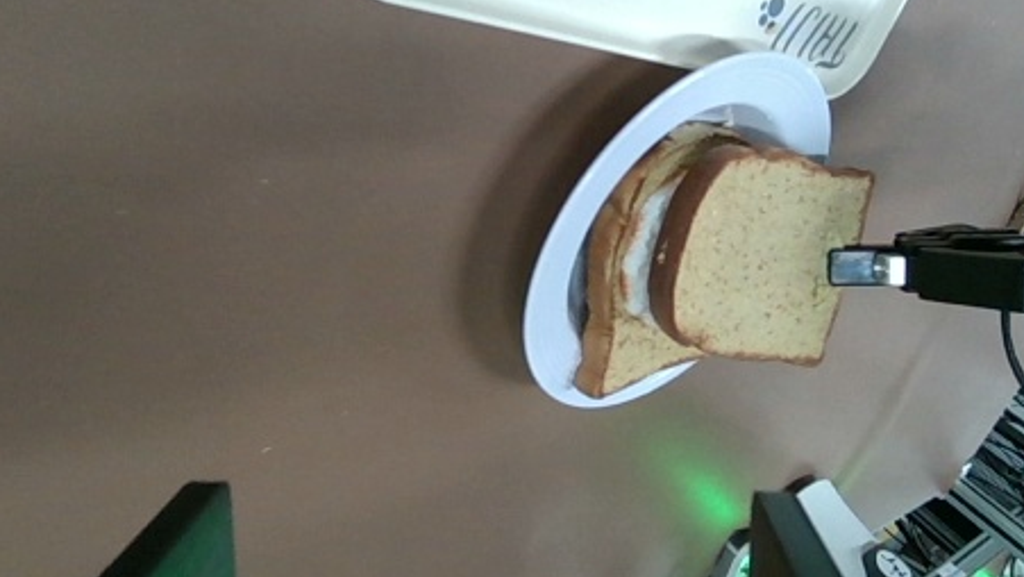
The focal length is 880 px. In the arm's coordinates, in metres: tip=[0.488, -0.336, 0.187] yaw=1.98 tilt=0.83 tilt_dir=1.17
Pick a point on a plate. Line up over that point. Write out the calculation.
Plate: pixel (764, 94)
Where the gripper would land: (158, 114)
Error right in the picture ≈ 0.275 m
Error up in the picture ≈ -0.081 m, after correcting for the viewing angle (in raw pixels, the point is above the landing spot)
Picture right, in the arm's axes = (cos(yaw), sin(yaw)) = (cos(1.98), sin(1.98)) = (-0.398, 0.917)
Picture up, in the arm's axes = (-sin(yaw), cos(yaw)) = (-0.917, -0.398)
Move = error right · picture right + error up · picture up = 0.275 · (-0.398, 0.917) + (-0.081) · (-0.917, -0.398) = (-0.035, 0.284) m
Target = tip + move = (0.488, -0.336) + (-0.035, 0.284) = (0.453, -0.052) m
Length of the move = √((-0.035)² + 0.284²) = 0.286 m
Lined up to begin with (within 0.02 m)? 0.286 ≥ 0.02, so no
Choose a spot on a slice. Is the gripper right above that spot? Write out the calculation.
Slice: pixel (754, 223)
Where the gripper would land: (158, 114)
Error right in the picture ≈ 0.254 m
Error up in the picture ≈ -0.141 m
Picture right, in the arm's axes = (cos(yaw), sin(yaw)) = (cos(1.98), sin(1.98)) = (-0.398, 0.917)
Picture up, in the arm's axes = (-sin(yaw), cos(yaw)) = (-0.917, -0.398)
Move = error right · picture right + error up · picture up = 0.254 · (-0.398, 0.917) + (-0.141) · (-0.917, -0.398) = (0.028, 0.289) m
Target = tip + move = (0.488, -0.336) + (0.028, 0.289) = (0.516, -0.047) m
Length of the move = √(0.028² + 0.289²) = 0.290 m
Lined up (within 0.02 m)? 0.290 ≥ 0.02, so no
